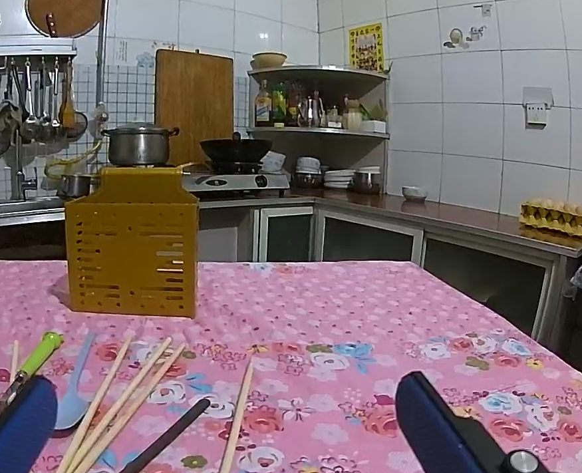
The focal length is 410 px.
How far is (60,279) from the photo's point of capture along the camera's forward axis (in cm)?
51.9

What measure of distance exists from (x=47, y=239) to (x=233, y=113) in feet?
4.028

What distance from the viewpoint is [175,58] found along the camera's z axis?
1812 mm

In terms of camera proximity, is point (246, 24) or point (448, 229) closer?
point (448, 229)

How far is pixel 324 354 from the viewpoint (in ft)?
1.281

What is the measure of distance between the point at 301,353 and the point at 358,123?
1.845m

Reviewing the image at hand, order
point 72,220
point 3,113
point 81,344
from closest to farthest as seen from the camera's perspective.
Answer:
point 81,344, point 72,220, point 3,113

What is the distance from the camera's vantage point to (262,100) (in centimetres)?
212.7

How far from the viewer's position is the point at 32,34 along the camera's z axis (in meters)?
1.357

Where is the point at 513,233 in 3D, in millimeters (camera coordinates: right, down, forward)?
(706, -16, 1158)

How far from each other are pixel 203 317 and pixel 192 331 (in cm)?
4.1

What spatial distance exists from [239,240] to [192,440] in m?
1.388

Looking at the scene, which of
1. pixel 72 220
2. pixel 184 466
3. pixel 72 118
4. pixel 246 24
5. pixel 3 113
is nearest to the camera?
pixel 184 466

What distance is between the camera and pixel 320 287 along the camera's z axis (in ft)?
1.941

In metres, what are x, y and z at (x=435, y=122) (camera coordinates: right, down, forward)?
(0.727, -0.562, 1.892)

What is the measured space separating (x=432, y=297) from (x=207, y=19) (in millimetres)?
1909

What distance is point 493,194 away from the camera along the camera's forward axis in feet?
5.597

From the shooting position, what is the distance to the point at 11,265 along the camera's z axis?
21.64 inches

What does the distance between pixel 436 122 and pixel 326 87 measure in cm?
63.1

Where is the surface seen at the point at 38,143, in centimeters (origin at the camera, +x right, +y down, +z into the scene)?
(-103.6, -40.7, 144.2)

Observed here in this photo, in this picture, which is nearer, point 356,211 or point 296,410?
point 296,410

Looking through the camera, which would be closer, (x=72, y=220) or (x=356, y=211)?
(x=72, y=220)

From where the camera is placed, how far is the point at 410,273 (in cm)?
68.9
